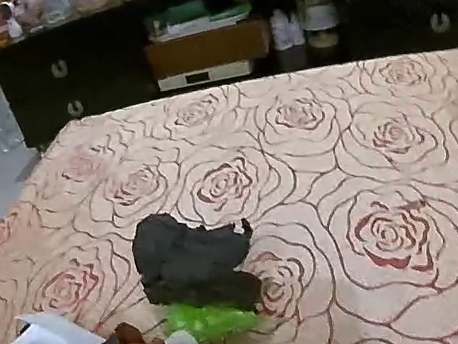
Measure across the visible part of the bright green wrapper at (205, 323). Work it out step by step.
Actual size ≈ 5.8 cm
Edges: (163, 323), (256, 325)
Size in the image = √((256 − 163)² + (325 − 323)²) = 93 px
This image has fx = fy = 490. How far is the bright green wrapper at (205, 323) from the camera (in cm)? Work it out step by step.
Depth = focal length × actual size ÷ size in the image = 490 × 5.8 ÷ 93 = 30.6 cm
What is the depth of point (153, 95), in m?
1.438
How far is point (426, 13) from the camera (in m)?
1.168
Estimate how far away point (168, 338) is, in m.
0.267
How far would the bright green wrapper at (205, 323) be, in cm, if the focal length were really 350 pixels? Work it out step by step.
Depth = focal length × actual size ÷ size in the image = 350 × 5.8 ÷ 93 = 21.8 cm
